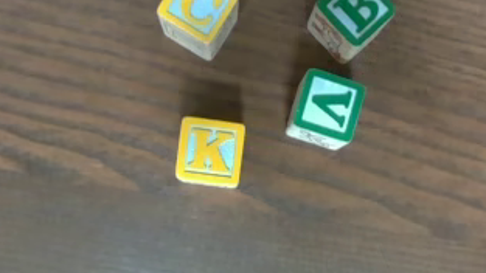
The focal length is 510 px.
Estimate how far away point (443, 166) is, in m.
0.284
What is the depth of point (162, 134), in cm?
26.7
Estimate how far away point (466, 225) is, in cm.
28.5
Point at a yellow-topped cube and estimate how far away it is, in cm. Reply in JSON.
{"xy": [210, 141], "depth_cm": 24.0}
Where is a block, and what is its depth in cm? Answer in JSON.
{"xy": [351, 16], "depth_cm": 24.8}
